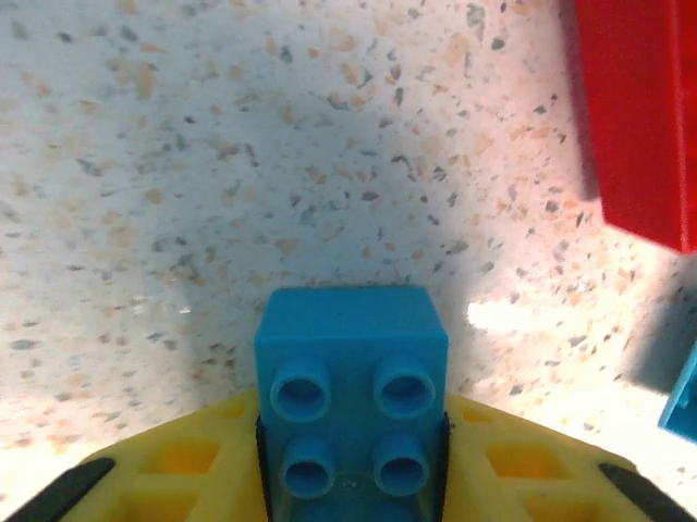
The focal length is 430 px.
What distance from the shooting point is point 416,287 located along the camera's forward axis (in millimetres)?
87

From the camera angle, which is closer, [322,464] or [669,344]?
[322,464]

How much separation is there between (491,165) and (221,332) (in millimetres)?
64

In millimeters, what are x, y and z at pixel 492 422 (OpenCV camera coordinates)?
(25, 29, 74)

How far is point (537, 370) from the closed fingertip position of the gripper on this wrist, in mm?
43

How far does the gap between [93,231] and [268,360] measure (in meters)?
0.043

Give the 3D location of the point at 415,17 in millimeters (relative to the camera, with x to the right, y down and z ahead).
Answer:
(11, -41, 71)

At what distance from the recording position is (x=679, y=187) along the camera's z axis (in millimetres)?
60

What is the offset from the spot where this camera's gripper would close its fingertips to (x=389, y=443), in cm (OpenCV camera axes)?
(0.6, -0.4, -2.2)

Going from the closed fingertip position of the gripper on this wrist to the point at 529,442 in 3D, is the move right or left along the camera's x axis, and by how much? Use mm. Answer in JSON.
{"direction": "right", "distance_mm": 28}

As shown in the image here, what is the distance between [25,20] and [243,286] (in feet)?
0.185

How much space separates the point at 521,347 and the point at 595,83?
0.055 meters

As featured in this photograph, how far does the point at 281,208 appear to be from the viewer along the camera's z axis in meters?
0.081

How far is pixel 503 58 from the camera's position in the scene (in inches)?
2.93

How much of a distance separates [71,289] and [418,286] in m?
0.069

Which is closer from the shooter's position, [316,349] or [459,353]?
[316,349]

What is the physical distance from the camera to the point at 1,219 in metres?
0.078

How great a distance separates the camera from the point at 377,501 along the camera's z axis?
0.256ft

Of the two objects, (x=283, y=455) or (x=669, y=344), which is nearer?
(x=283, y=455)

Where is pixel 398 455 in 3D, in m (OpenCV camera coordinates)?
(0.008, 0.032, 0.069)

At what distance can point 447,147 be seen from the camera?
0.079 metres

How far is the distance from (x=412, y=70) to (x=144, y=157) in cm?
5.0

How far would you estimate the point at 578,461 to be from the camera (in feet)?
0.202

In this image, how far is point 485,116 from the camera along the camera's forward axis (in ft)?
0.255
